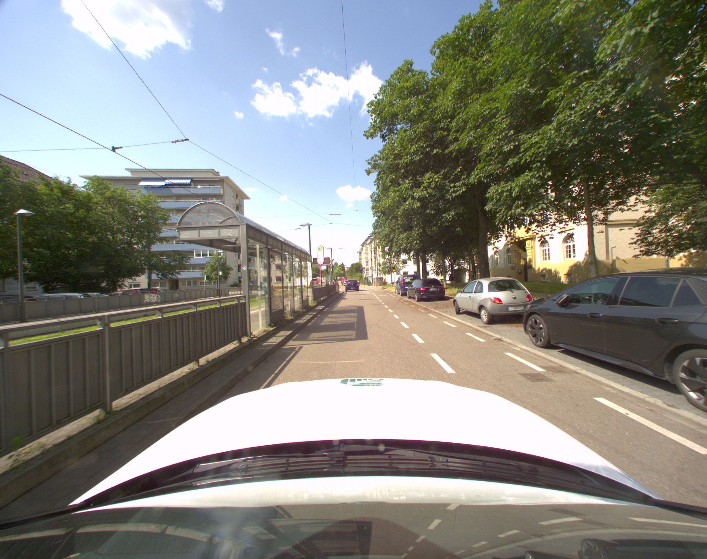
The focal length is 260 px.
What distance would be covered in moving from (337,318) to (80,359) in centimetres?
840

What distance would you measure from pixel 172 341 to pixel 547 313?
254 inches

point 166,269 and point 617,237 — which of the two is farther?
point 166,269

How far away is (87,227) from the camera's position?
23630 mm

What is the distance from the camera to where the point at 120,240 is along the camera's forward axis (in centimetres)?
2664

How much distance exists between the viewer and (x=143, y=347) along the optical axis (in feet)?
9.96

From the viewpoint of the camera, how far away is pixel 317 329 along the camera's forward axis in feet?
27.2

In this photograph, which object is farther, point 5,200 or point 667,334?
point 5,200

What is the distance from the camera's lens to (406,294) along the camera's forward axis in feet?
77.6

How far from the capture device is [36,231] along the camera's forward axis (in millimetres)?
19893

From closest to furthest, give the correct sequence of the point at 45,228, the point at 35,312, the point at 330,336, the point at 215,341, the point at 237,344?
1. the point at 215,341
2. the point at 237,344
3. the point at 330,336
4. the point at 35,312
5. the point at 45,228

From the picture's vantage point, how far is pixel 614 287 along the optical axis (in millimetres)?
3941

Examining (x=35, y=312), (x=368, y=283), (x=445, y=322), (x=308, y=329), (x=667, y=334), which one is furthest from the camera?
(x=368, y=283)

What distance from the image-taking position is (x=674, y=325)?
314 centimetres

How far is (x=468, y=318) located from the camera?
9729 mm

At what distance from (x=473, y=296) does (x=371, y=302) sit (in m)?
8.93

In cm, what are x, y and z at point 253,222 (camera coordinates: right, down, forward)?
(-290, -152, 729)

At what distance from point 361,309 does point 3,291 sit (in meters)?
42.7

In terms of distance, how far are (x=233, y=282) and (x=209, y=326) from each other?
188ft

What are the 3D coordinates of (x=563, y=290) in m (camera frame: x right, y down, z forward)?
(3.76, 0.23, 4.84)

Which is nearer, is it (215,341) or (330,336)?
(215,341)

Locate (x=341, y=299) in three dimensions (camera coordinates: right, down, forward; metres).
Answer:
(-1.32, 1.66, 20.43)

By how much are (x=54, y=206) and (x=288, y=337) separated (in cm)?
3037
